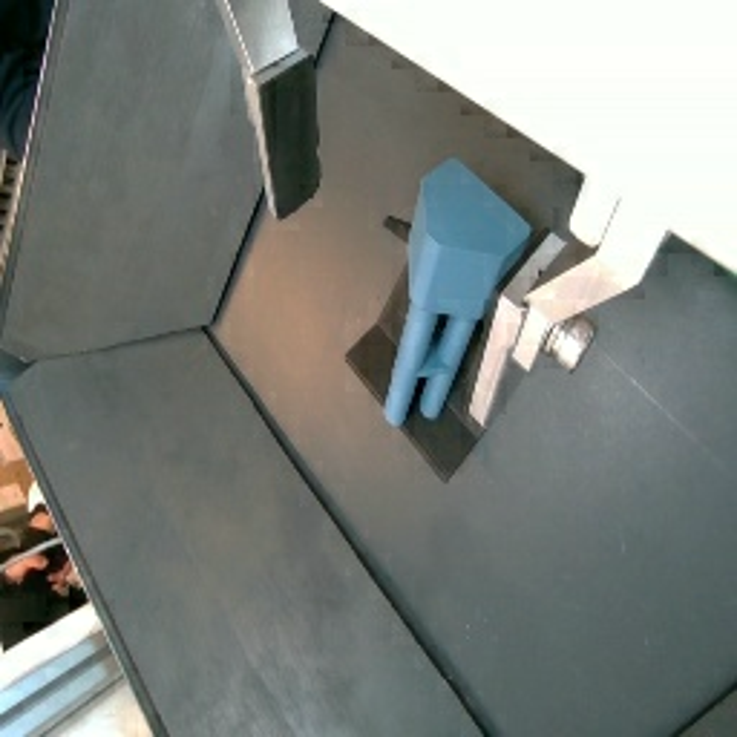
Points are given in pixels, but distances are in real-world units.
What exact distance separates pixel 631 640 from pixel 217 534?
36.3cm

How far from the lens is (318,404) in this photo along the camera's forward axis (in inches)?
18.16

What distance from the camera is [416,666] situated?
40.2 centimetres

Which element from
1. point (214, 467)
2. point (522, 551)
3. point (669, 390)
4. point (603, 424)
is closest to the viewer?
point (669, 390)

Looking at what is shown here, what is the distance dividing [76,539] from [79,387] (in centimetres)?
13.3

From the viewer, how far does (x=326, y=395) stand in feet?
1.492

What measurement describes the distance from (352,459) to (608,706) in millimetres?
258

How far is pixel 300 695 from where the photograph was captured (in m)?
0.394

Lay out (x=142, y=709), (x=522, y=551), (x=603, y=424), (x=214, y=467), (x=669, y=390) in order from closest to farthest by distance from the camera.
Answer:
(x=669, y=390)
(x=603, y=424)
(x=522, y=551)
(x=142, y=709)
(x=214, y=467)

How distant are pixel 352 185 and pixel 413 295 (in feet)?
0.588

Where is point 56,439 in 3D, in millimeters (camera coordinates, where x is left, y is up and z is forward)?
(327, -57, 479)

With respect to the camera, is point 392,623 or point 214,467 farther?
point 214,467

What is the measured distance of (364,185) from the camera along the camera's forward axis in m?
0.417

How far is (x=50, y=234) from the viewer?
0.465 m

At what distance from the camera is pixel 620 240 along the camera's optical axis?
84 millimetres

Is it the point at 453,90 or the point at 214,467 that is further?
the point at 214,467

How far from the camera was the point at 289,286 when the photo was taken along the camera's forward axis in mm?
469

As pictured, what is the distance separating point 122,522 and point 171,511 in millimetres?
48

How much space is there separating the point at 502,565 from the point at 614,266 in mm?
330

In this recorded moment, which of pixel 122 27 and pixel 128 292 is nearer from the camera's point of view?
pixel 122 27

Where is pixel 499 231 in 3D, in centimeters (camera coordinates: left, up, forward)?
(-8.0, 5.9, 25.8)

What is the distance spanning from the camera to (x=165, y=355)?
20.45 inches

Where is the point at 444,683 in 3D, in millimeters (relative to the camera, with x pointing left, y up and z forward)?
(-75, -211, 397)
